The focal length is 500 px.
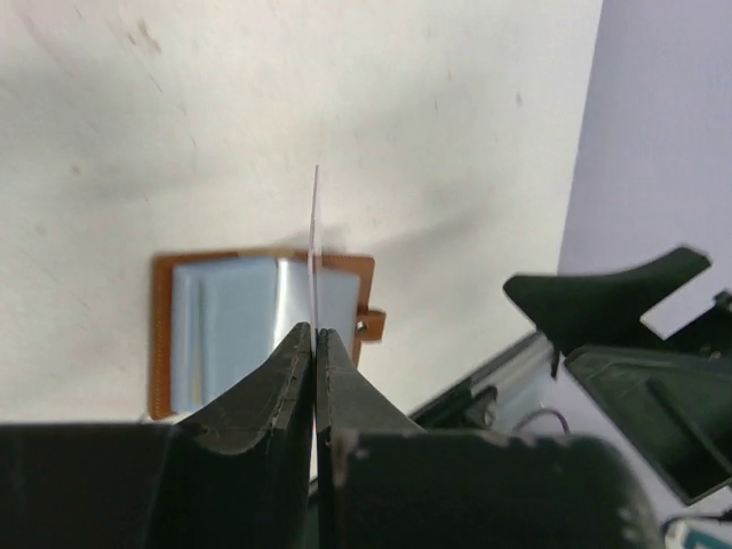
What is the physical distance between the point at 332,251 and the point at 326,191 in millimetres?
47

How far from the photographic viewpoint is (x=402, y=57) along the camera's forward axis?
38.6 cm

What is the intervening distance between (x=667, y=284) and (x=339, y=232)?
0.716ft

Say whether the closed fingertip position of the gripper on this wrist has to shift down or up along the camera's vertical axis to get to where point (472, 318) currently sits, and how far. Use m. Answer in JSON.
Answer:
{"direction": "down", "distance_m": 0.033}

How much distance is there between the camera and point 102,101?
23.5cm

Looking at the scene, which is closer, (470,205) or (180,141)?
(180,141)

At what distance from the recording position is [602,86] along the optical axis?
666 millimetres

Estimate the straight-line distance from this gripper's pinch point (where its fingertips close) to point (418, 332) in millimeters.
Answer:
364

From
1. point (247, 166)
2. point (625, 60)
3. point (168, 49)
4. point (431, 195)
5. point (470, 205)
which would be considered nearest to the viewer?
point (168, 49)

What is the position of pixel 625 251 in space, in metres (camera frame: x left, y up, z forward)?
(-0.355, 0.032, 0.702)

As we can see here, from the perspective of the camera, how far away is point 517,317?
0.68 meters

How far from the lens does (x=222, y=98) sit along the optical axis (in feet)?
0.93

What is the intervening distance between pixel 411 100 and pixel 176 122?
8.16 inches

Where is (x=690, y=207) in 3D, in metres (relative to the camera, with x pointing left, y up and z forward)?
(-0.402, 0.083, 0.639)

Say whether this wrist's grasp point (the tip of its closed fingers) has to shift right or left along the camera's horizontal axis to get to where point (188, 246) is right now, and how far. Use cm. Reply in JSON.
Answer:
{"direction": "left", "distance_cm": 9.2}

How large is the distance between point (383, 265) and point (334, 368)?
332mm

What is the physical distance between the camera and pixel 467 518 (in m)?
0.03

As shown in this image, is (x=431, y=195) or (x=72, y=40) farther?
(x=431, y=195)

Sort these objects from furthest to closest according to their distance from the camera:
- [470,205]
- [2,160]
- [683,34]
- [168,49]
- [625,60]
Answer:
[625,60] → [683,34] → [470,205] → [168,49] → [2,160]

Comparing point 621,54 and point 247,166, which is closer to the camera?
point 247,166

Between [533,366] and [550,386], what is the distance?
4.44 inches

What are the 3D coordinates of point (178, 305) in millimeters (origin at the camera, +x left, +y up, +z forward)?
(109, -18, 282)

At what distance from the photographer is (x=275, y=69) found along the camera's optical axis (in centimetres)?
30.4

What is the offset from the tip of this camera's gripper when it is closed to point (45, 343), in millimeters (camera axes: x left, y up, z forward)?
(150, -17, 94)

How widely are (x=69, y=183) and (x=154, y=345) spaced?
4.08 inches

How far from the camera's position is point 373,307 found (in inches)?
17.27

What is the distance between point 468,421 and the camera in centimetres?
61.6
